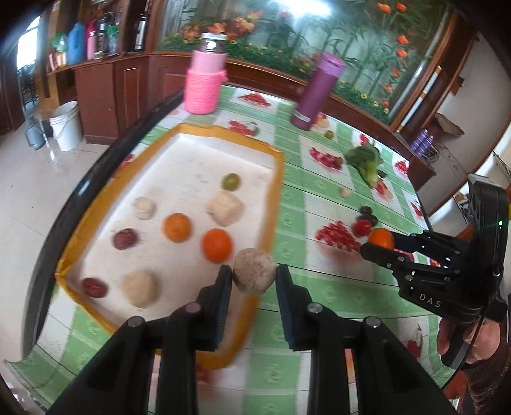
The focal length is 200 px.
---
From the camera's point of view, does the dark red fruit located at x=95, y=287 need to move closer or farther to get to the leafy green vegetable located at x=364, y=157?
farther
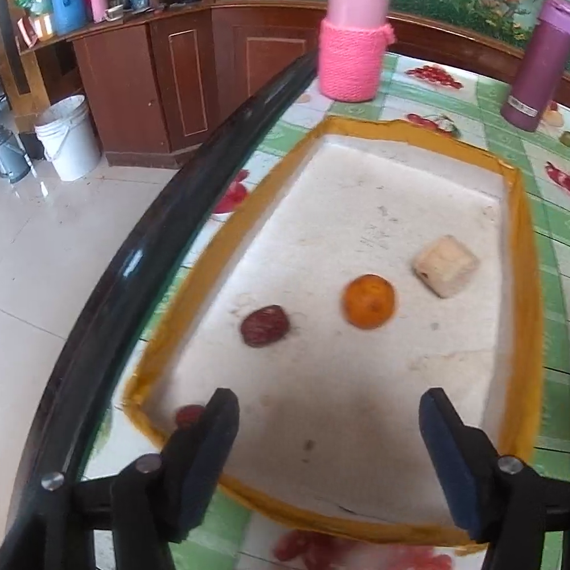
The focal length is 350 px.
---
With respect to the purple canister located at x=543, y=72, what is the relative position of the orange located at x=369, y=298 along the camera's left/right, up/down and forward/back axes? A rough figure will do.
26 centimetres to the left, 31 centimetres down and 13 centimetres back
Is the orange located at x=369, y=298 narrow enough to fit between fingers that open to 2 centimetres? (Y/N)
N
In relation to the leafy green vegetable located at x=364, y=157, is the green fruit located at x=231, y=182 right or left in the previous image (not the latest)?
left
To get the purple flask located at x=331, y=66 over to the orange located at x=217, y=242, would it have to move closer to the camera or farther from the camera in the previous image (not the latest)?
closer
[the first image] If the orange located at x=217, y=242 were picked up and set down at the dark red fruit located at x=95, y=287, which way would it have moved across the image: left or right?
left
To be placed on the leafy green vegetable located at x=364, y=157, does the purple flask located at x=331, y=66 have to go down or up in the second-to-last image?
down
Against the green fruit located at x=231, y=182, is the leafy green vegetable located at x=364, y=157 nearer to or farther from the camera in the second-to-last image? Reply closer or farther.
farther
